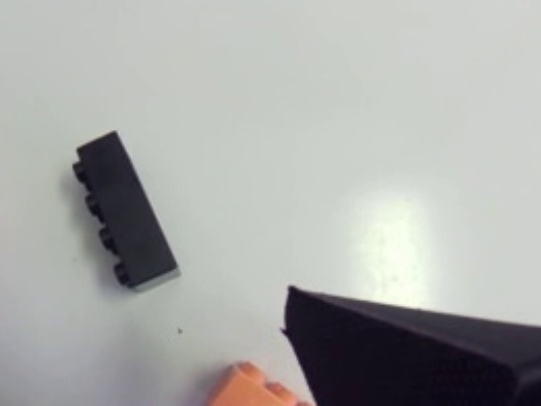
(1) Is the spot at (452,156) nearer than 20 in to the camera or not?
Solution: yes
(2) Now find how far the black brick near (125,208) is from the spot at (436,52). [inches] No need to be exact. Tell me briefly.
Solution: Roughly 8 in.
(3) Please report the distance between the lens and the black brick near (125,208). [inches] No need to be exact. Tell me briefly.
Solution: Roughly 7 in.
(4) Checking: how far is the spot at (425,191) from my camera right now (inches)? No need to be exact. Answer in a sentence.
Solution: I'd estimate 9 in.
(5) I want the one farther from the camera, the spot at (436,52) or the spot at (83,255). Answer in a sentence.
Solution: It's the spot at (436,52).
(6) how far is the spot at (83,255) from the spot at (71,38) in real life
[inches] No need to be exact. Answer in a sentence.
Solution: My estimate is 5 in.
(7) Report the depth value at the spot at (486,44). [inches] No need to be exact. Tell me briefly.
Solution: Around 10 in.
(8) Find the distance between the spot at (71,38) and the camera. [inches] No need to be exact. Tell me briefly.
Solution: Around 9 in.
